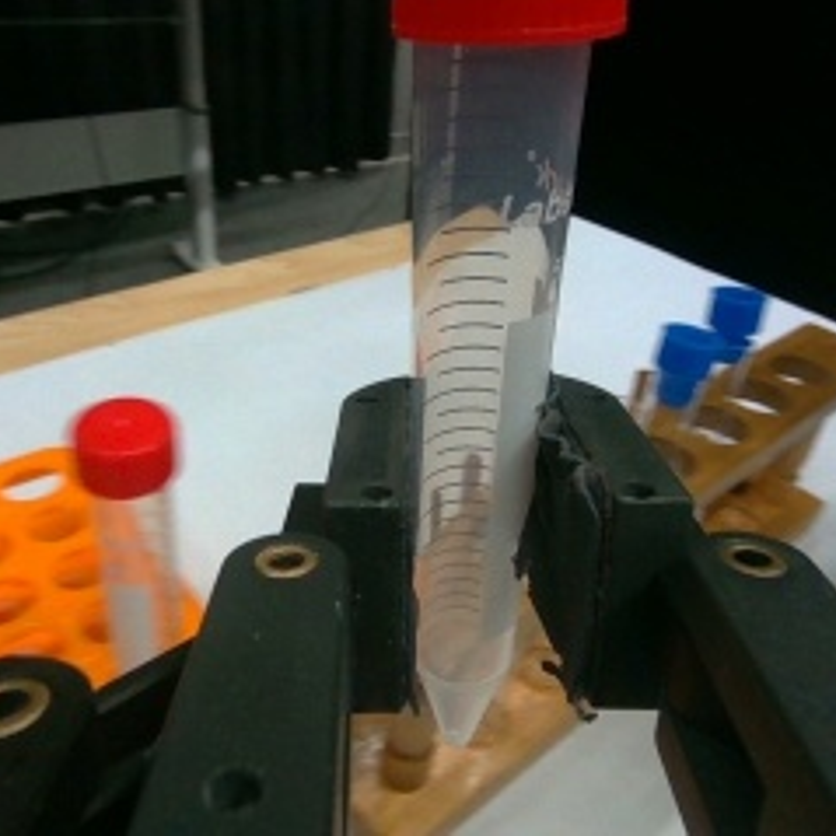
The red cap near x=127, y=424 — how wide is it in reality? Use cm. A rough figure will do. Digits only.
2
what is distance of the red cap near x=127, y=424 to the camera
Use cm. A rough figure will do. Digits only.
15
